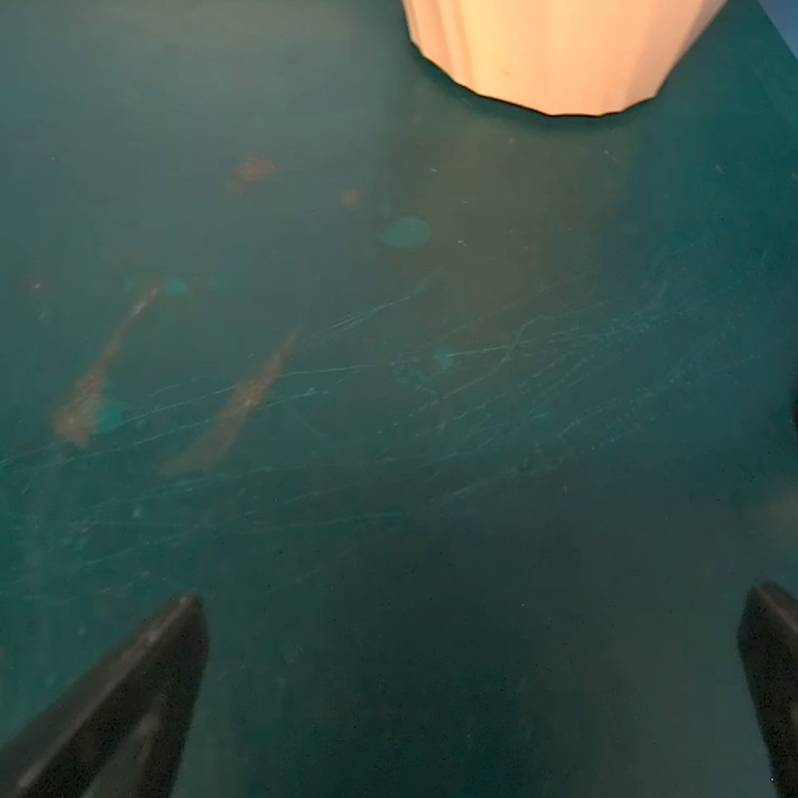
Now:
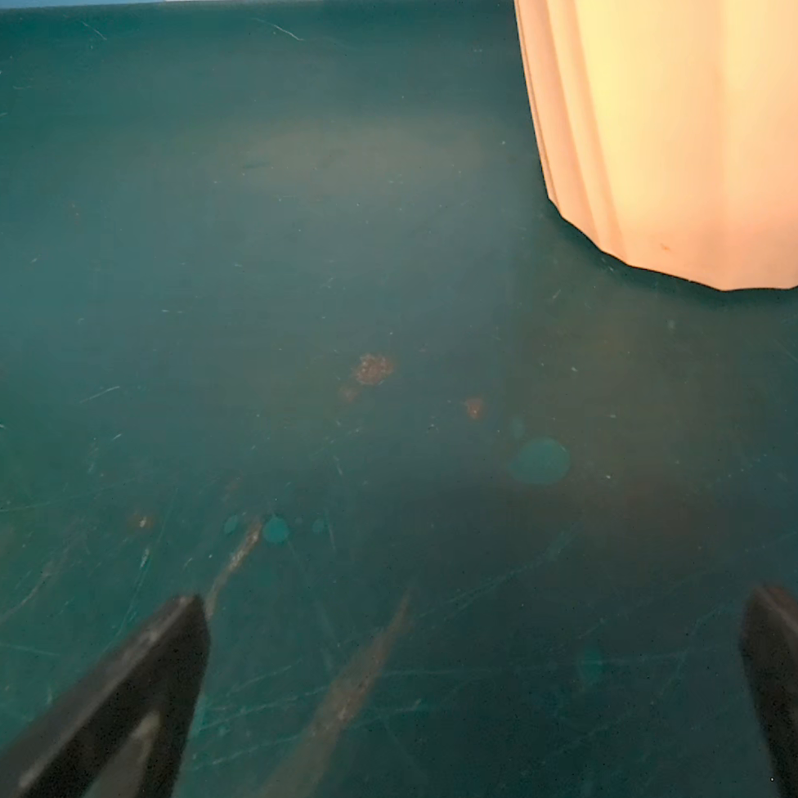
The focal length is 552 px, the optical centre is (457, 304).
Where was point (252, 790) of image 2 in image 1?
[173, 457]
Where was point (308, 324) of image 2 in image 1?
[189, 132]
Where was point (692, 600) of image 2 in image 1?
[520, 314]
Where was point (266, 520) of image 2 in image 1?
[164, 280]
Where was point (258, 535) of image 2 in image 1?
[157, 291]
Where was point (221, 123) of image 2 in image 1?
out of view
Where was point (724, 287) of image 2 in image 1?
[551, 112]
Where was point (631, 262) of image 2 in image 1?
[480, 91]
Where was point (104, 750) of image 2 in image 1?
on the gripper
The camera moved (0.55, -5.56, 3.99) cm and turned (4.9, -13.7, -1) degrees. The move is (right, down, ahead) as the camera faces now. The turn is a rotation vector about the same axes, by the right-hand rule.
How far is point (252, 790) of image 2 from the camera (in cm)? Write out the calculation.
Same point in image 1: (173, 457)
Lens distortion: small, but non-square pixels can throw off triangulation
Depth by eye ≈ 13.5 cm
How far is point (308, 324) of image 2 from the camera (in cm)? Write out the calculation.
Same point in image 1: (189, 132)
Lens distortion: small, but non-square pixels can throw off triangulation
Depth by eye ≈ 21.9 cm
